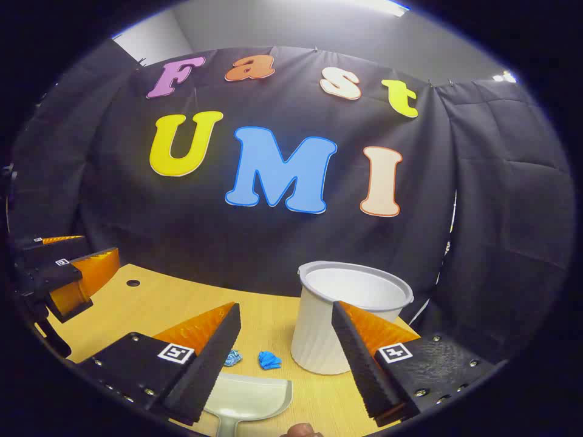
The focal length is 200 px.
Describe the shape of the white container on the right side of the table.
It is roughly cylindrical with a round, open top.
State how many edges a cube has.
12 edges
Give the 3D distance separating the white ribbed garbage bin at [320, 332] and the wooden table at [171, 303]. (Unit: centimetres) Round it. Spell it out.
Forty-five centimetres
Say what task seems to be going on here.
tidying up the tabletop
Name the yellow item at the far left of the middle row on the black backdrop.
a letter U
